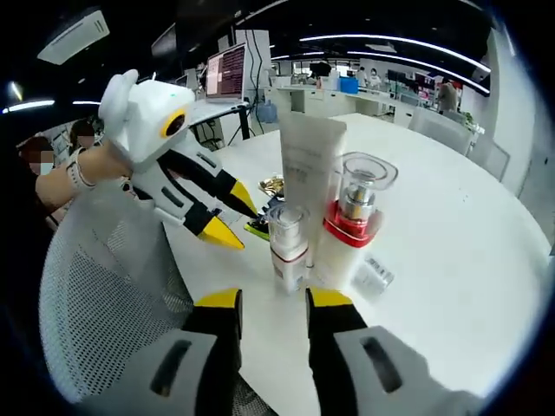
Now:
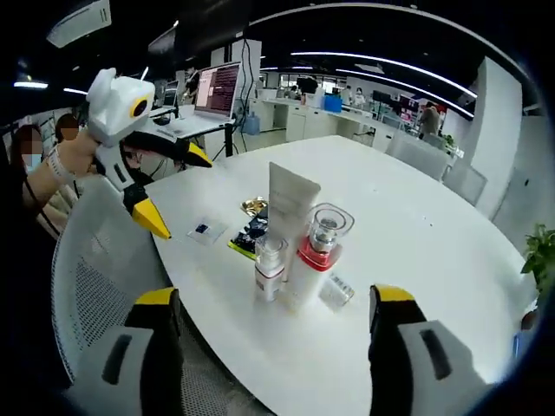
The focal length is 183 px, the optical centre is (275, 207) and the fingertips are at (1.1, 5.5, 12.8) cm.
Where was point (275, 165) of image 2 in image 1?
[287, 114]
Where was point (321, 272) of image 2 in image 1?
[357, 249]
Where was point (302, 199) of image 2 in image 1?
[323, 149]
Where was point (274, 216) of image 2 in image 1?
[290, 180]
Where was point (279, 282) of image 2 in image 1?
[303, 266]
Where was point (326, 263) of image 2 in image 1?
[363, 235]
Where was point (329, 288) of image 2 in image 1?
[363, 273]
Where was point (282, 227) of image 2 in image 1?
[300, 192]
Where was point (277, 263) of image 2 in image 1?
[297, 240]
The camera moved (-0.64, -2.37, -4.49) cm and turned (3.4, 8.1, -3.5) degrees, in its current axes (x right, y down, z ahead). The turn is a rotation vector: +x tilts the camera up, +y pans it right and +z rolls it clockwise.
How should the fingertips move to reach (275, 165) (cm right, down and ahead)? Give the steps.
Match in image 1: (287, 114)
Lens distortion: too large to triangulate
Depth ≈ 17.4 cm
Right of the camera = (x − centre x) × depth ÷ focal length = (275 − 275) × 17.4 ÷ 183 = 0.0 cm
Down from the camera = (y − centre y) × depth ÷ focal length = (165 − 207) × 17.4 ÷ 183 = -4.0 cm
From the fingertips = (right, down, depth) − fingertips = (0.0, -4.0, 17.4) − (1.1, 5.5, 12.8) = (-1.1, -9.5, 4.6) cm
Would closing now pinch that exact spot? no
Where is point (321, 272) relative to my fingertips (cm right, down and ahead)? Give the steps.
Match in image 1: (357, 249)
Lens distortion: too large to triangulate
Depth ≈ 16.6 cm
Right of the camera ≈ 4.4 cm
Down from the camera ≈ 6.3 cm
From the fingertips = (right, down, depth) − fingertips = (4.4, 6.3, 16.6) − (1.1, 5.5, 12.8) = (3.3, 0.8, 3.8) cm
Would closing now pinch that exact spot? no
